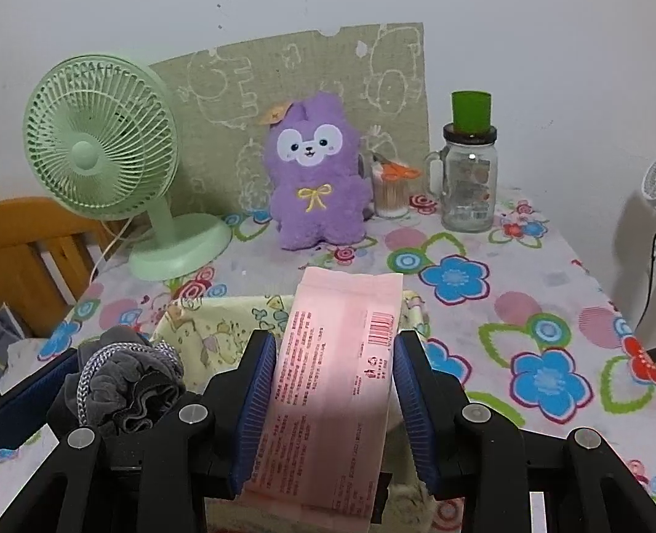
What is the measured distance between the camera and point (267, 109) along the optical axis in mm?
548

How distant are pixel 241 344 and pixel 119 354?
201mm

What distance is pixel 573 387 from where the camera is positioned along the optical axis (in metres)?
0.271

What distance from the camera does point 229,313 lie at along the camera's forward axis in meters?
0.288

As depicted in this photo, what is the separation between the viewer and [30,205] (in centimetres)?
59.9

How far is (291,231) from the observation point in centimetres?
50.2

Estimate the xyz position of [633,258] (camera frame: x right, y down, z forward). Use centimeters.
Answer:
(72.2, -0.9, 68.4)

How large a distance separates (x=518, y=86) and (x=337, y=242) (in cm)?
39.0

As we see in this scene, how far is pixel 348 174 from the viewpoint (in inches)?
19.41

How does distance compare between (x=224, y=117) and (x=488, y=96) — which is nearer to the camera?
(x=488, y=96)

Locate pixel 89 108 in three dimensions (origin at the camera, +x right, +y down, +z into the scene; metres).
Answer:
(-0.257, -0.165, 0.323)

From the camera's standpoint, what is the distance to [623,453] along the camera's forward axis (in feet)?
0.672

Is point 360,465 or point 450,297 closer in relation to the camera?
point 360,465

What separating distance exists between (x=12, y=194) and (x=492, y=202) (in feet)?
3.034

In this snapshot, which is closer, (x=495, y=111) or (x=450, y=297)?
(x=450, y=297)

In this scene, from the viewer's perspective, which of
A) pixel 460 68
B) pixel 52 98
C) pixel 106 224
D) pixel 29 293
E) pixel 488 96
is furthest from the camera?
pixel 29 293

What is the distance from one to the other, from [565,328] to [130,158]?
0.495 m

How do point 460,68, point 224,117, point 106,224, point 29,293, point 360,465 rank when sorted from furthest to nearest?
point 29,293 > point 106,224 > point 224,117 > point 460,68 > point 360,465

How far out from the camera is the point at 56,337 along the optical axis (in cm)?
41.5

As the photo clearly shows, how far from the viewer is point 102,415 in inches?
3.70

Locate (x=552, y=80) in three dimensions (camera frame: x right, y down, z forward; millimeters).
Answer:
(373, -303, 491)

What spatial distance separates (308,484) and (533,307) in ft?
1.133

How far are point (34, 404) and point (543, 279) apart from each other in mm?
464
